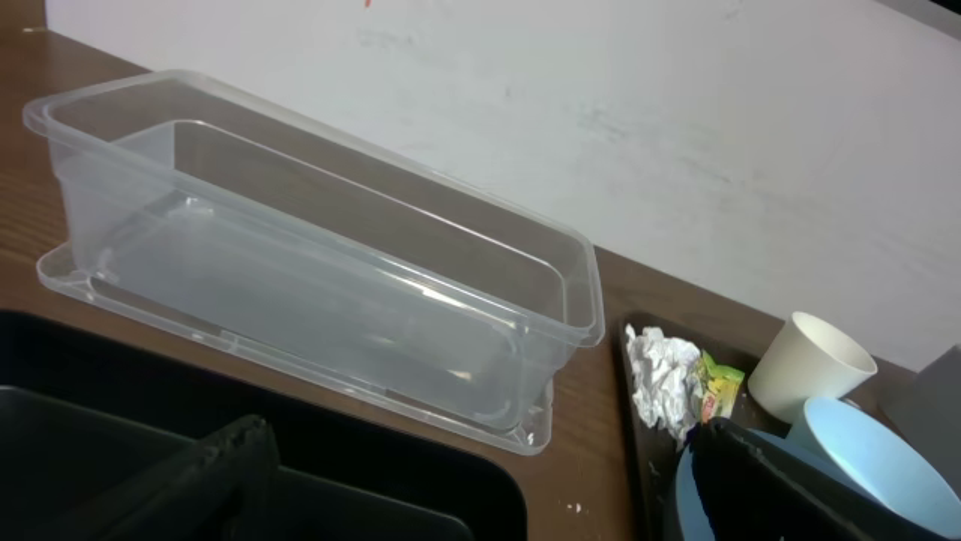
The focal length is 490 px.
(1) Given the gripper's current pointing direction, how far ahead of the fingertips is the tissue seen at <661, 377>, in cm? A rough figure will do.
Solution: ~24 cm
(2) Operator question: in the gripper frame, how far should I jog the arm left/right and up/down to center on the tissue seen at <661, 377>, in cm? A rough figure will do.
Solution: right by 14 cm; down by 17 cm
